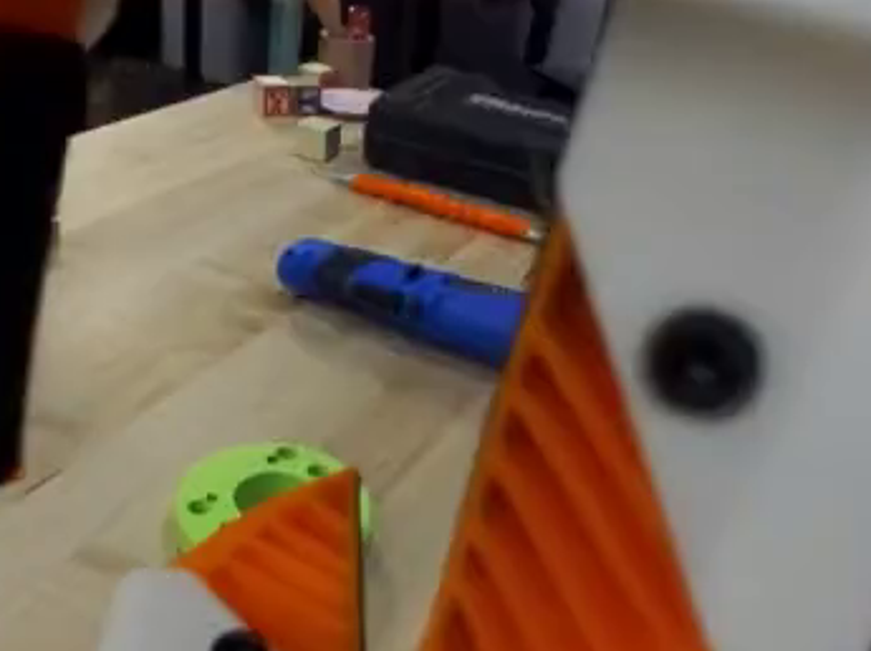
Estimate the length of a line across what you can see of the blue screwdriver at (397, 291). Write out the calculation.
Real span ≈ 4.4 cm
Edge pixels: (386, 328), (407, 261)
Apparent span = √((407 - 386)² + (328 - 261)²) = 70 px
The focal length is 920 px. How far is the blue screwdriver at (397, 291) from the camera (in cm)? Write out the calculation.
Distance from the camera = focal length × real span / apparent span = 920 × 4.4 / 70 = 57.8 cm
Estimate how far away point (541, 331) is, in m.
0.108
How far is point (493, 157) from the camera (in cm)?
77.2
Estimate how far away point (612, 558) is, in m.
0.114
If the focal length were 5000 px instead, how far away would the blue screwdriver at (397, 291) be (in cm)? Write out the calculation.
Distance from the camera = focal length × real span / apparent span = 5000 × 4.4 / 70 = 314.3 cm
